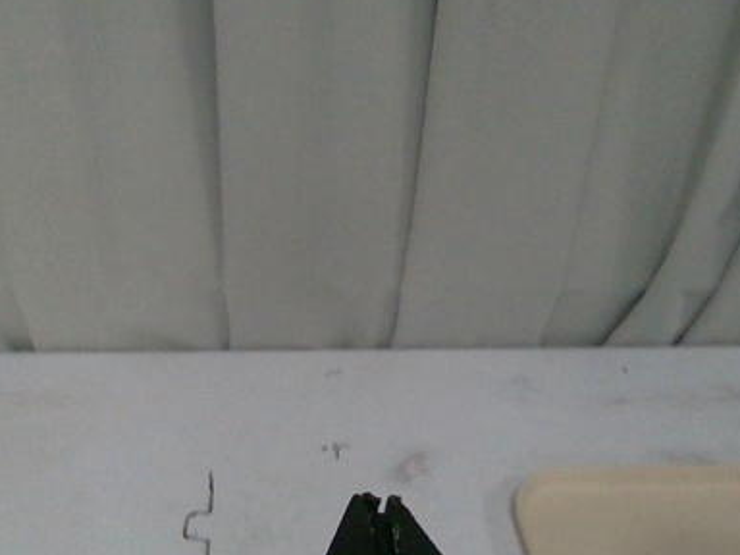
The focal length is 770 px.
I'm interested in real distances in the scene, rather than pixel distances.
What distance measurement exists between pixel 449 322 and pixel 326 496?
0.575 ft

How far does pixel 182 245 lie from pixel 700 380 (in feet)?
1.243

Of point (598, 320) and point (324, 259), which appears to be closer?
point (324, 259)

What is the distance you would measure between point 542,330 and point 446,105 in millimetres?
201

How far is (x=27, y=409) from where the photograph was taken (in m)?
0.491

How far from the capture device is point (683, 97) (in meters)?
0.491

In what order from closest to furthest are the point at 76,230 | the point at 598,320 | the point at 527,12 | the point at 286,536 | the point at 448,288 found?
the point at 286,536, the point at 527,12, the point at 76,230, the point at 448,288, the point at 598,320

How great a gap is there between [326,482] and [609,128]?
0.900 ft

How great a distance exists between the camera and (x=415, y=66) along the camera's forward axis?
0.450 meters

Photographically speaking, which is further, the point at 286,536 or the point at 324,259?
the point at 324,259

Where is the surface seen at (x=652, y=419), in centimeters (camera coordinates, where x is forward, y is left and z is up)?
(52.5, -18.6, -9.5)

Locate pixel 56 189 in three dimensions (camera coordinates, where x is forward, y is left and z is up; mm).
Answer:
(462, 193, 54)

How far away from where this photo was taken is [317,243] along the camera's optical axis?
50.8cm

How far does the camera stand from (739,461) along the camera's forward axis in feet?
1.617

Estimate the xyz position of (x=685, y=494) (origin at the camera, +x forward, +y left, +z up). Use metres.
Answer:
(0.459, -0.183, -0.127)

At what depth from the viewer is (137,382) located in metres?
0.524

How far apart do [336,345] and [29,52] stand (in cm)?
28.4

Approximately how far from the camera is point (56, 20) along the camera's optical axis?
407mm

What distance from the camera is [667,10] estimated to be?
460mm

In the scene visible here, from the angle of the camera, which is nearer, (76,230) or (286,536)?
(286,536)

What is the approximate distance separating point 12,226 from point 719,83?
17.37 inches

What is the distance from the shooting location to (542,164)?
49.0 cm

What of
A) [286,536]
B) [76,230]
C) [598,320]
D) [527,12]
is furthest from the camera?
[598,320]
